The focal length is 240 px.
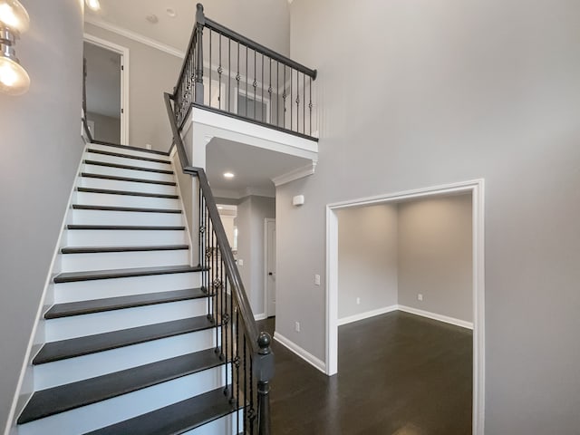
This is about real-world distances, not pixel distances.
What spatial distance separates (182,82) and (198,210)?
213 cm

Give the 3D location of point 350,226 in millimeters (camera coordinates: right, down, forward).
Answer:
(1242, 177, 5012)

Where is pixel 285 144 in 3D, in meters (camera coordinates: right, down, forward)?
(-0.06, -0.88, 2.94)

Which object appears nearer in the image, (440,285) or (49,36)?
(49,36)

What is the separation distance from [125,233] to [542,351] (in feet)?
10.4

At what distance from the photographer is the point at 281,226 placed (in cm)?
402

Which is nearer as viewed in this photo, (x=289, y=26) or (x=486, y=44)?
(x=486, y=44)

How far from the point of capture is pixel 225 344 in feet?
5.62

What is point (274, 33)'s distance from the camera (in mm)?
4668

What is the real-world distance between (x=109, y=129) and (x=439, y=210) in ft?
28.5

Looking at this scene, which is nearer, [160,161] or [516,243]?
[516,243]

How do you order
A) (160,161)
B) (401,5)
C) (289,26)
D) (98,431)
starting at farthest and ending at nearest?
1. (289,26)
2. (160,161)
3. (401,5)
4. (98,431)

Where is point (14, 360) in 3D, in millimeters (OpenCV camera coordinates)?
(-1303, 676, 1152)

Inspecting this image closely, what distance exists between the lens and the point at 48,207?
5.41ft

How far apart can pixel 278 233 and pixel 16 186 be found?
3099mm

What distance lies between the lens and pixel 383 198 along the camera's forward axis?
237cm

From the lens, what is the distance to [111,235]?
218 centimetres

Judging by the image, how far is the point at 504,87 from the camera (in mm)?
1604

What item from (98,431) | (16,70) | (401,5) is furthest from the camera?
(401,5)

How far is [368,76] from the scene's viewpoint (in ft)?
8.45

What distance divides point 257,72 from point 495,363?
6211 mm

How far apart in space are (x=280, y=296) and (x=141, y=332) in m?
2.52

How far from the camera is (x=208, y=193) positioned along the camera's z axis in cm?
195
